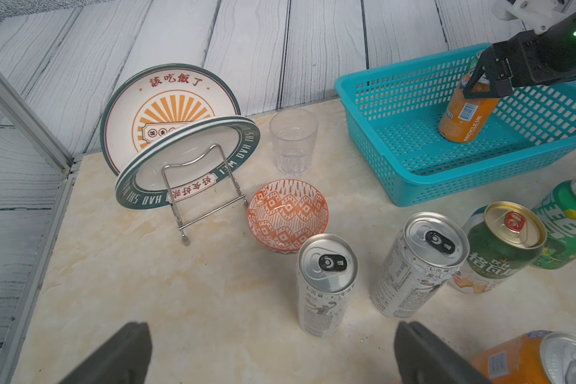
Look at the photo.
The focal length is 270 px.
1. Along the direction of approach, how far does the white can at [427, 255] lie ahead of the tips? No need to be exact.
Roughly 12 centimetres.
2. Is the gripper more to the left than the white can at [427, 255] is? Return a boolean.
True
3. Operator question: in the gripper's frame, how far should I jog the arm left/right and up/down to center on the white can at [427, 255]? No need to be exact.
14 centimetres right / 7 centimetres down.
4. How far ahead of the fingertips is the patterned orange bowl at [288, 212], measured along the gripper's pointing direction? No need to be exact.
Roughly 29 centimetres.
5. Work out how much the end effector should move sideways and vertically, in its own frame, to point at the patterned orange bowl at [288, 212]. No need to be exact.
4 centimetres right / 15 centimetres down.
